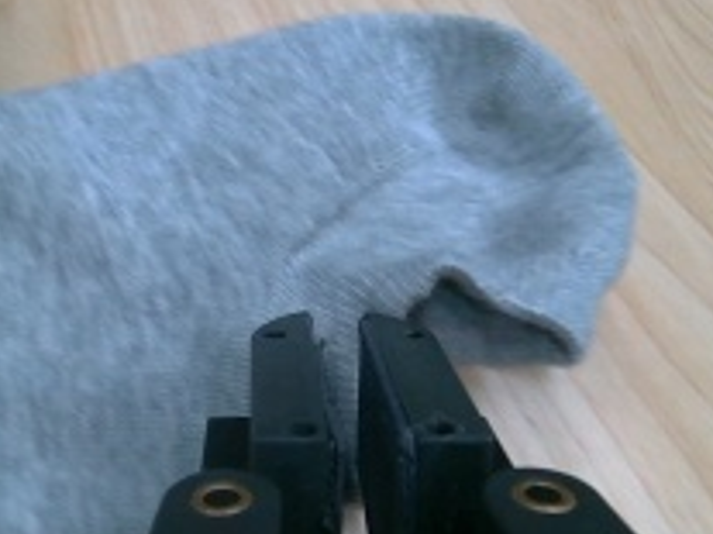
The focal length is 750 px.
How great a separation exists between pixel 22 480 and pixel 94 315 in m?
0.023

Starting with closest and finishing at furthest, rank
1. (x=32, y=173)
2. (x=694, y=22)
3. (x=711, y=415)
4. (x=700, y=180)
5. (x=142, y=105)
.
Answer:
(x=32, y=173), (x=142, y=105), (x=711, y=415), (x=700, y=180), (x=694, y=22)

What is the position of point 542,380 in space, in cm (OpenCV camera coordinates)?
(3.3, 2.1, 13.7)

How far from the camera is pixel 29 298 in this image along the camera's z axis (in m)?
0.095

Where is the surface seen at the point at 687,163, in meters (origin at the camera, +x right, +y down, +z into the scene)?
(0.072, -0.022, 0.176)

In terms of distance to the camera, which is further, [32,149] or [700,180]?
[700,180]

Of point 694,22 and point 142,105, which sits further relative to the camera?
point 694,22

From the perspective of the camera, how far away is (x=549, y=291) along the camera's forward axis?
0.371ft

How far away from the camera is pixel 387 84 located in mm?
143

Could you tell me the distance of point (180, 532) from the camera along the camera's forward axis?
0.059 metres

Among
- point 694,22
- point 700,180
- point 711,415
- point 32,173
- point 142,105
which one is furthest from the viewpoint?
point 694,22

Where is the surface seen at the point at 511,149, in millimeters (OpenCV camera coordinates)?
(27, -21, 139)

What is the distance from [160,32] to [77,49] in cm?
1.7

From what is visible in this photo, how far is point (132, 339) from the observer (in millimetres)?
96

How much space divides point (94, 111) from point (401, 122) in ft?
0.176

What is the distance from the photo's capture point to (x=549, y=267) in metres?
0.118

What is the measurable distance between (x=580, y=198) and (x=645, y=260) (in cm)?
3.8

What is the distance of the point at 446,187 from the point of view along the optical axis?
0.131m

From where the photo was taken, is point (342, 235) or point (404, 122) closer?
point (342, 235)

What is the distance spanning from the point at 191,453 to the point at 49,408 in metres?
0.018

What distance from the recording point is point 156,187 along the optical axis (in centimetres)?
11.2

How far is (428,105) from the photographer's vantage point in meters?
0.144
